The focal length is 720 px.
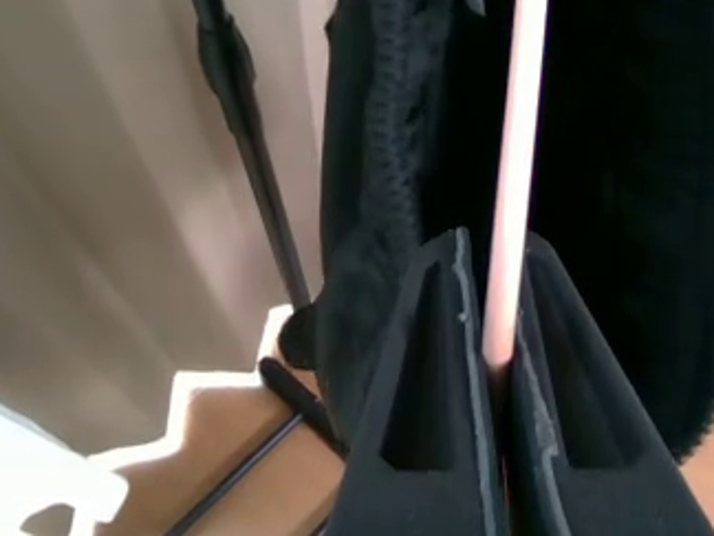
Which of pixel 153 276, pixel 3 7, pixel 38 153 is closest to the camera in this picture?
pixel 3 7

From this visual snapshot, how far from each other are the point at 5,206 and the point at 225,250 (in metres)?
0.33

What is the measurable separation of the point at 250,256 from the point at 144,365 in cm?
21.6

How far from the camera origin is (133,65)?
28.81 inches

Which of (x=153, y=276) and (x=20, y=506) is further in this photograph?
(x=153, y=276)

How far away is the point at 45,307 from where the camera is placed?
2.678 ft

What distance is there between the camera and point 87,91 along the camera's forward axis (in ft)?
2.28

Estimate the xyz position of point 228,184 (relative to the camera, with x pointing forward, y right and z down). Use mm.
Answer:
(985, -168, -113)

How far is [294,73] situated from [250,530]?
2.219 ft

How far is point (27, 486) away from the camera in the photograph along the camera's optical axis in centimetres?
68.8

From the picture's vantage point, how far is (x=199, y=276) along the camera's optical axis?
0.99 meters

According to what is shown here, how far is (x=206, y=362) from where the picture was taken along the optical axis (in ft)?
3.88

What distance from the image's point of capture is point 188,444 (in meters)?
1.19

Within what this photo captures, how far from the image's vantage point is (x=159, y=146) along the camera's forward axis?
81.5 centimetres

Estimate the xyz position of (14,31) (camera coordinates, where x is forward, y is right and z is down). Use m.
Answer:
(0.625, -0.280, -0.195)

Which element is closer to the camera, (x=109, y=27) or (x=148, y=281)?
(x=109, y=27)

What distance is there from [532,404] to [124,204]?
80.6 cm

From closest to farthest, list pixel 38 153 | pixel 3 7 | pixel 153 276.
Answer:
pixel 3 7, pixel 38 153, pixel 153 276

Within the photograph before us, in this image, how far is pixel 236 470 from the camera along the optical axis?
1.15 meters

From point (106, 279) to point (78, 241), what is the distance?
7.9cm

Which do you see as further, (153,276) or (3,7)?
(153,276)

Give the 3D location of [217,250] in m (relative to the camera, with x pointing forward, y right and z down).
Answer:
(1.001, -0.186, -0.025)

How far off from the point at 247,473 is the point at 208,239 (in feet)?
1.34
